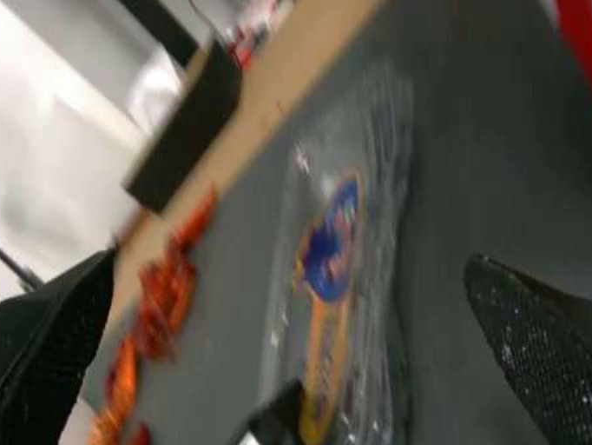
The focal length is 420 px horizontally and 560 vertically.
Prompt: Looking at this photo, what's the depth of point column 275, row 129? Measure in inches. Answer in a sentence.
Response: The z-distance from the camera to point column 275, row 129 is 19.7 inches.

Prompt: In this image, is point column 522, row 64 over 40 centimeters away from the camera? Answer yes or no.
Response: No.

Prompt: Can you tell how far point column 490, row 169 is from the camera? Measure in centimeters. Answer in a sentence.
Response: Looking through the camera, point column 490, row 169 is about 24.2 centimeters away.

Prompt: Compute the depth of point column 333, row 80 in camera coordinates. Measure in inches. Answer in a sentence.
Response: In this image, the depth of point column 333, row 80 is roughly 17.4 inches.

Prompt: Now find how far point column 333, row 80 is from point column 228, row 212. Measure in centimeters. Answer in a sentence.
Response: The vector from point column 228, row 212 to point column 333, row 80 has a length of 16.6 centimeters.

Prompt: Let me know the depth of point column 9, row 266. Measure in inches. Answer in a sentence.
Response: Along the camera's viewing axis, point column 9, row 266 is 31.9 inches out.

